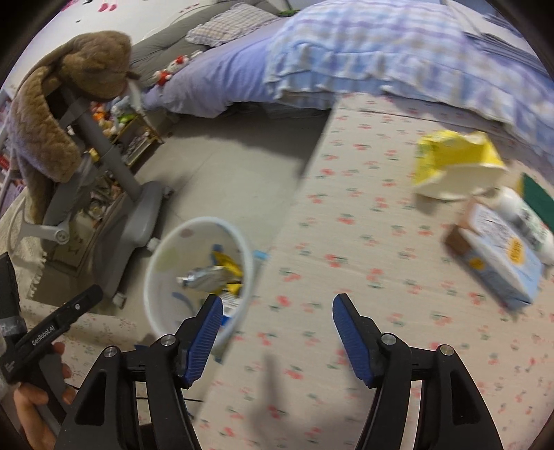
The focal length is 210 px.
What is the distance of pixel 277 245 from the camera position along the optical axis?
227 mm

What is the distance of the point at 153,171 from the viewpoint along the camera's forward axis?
44.38 inches

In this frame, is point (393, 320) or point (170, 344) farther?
point (393, 320)

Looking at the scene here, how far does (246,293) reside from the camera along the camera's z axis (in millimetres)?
224

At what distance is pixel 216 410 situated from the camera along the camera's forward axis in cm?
16.8

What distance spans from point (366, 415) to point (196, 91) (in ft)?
3.644

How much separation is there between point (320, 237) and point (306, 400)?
0.159 metres

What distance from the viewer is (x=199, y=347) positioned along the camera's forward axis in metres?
0.077

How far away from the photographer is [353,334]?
0.082m

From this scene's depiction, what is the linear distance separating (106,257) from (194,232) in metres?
0.827

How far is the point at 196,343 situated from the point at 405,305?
0.166 meters

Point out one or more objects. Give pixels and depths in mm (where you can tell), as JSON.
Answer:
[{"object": "crumpled yellow cup", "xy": [456, 168]}, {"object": "cherry-print table", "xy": [346, 277], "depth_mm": 188}, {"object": "blue carton", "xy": [498, 258]}, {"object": "bin", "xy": [156, 277], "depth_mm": 296}, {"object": "white bottle", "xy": [527, 221]}]

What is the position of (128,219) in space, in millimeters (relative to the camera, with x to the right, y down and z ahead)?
(-668, -107, 773)

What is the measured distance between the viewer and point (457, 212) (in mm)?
167

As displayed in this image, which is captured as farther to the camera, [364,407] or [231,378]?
[231,378]

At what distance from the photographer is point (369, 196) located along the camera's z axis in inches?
8.33

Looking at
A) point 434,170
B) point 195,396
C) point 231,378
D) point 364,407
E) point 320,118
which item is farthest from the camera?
point 320,118

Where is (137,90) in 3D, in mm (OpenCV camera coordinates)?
(-1084, -1174, 1035)
